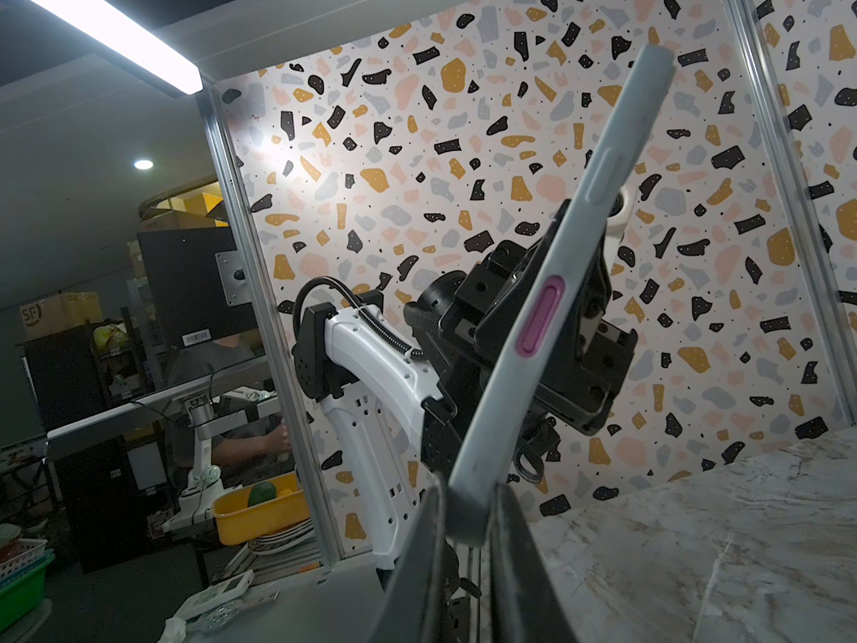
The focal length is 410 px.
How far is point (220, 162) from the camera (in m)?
0.809
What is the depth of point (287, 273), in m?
0.830
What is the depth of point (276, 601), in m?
0.723
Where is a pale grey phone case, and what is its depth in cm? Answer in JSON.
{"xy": [558, 289], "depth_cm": 10.5}
